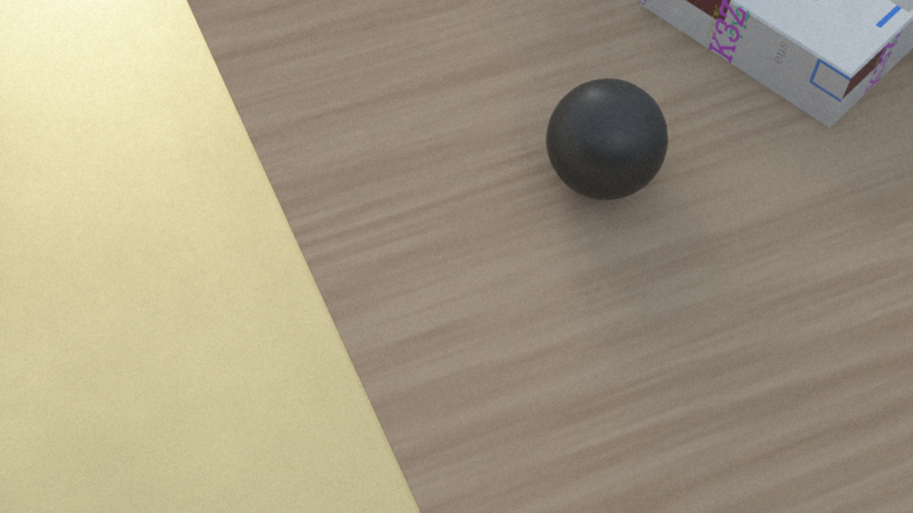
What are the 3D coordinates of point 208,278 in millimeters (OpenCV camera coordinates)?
(-78, 7, 437)

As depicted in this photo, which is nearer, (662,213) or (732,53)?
(662,213)

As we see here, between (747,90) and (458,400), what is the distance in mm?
167

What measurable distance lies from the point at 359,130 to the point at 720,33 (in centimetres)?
13.6

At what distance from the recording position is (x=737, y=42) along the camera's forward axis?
494 mm

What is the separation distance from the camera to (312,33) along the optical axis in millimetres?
500

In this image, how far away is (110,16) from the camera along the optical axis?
50.1 centimetres

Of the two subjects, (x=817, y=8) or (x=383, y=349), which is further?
(x=817, y=8)

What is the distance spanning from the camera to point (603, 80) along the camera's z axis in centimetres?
44.6

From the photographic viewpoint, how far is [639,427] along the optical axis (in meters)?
0.414

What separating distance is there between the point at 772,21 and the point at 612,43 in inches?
2.33

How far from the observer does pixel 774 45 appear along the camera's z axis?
0.482 metres

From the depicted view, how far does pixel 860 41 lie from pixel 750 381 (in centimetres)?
13.3

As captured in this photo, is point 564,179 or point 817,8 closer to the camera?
point 564,179

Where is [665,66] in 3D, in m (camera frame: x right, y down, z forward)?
(0.076, -0.069, 0.501)

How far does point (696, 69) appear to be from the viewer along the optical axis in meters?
0.501

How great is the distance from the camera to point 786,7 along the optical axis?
1.586 feet

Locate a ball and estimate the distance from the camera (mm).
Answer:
[607,139], 433 mm
